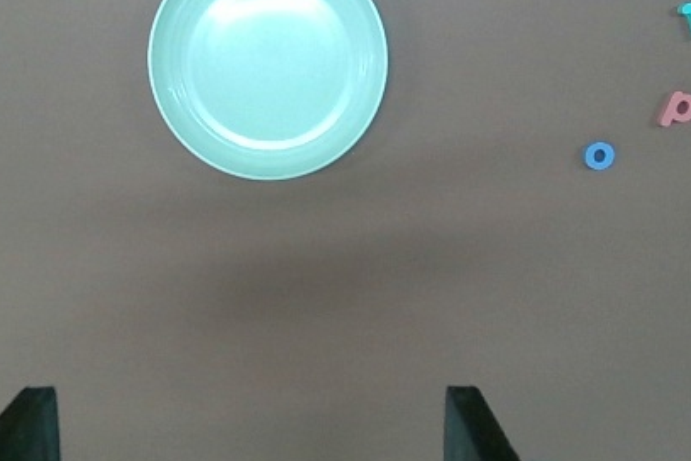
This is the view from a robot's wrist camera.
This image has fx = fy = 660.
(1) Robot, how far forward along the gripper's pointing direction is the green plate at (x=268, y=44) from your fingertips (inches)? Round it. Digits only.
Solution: 16
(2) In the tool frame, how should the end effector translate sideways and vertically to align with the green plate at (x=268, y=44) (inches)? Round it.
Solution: left: 1, up: 5
